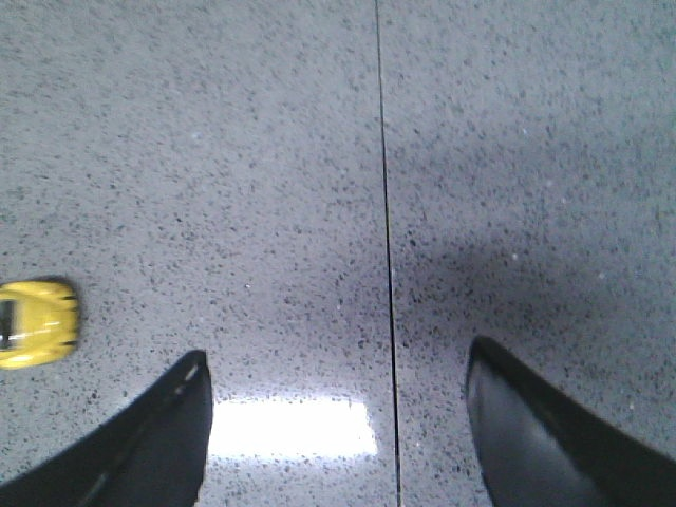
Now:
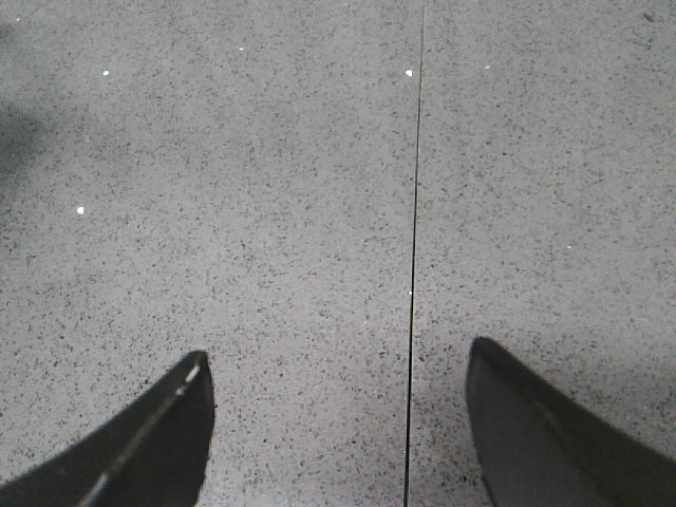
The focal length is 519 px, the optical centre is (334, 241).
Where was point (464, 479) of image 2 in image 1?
[457, 469]
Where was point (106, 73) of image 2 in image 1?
out of view
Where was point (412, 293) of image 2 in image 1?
[389, 268]
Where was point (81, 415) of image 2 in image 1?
[27, 441]
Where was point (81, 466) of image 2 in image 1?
on the gripper
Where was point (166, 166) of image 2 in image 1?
[59, 116]
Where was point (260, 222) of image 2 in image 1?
[197, 189]
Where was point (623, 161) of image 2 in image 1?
[627, 86]
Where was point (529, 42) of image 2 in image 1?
out of view
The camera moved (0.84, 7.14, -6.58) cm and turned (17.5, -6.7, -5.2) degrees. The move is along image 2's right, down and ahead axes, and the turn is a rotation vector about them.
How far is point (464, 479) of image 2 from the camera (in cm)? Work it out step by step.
Same point in image 1: (457, 469)
Lens distortion: small
Without the rotation = (457, 469) rotated by (-17.5, 6.7, 5.2) degrees = (524, 728)
Parallax in y = 728 - 479 = 249 px
Pixels from centre = 728 - 241 = 487 px
Depth = (focal length * move down - pixels from centre * move ahead) / parallax = (519 * 7.14 - 487 * (-6.58)) / 249 = (3705.66 - (-3204.46)) / 249 = 6910.12 / 249 = 27.8 cm
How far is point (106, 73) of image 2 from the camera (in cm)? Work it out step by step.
Same point in image 1: out of view, so can't triangulate
Depth: about 46.5 cm
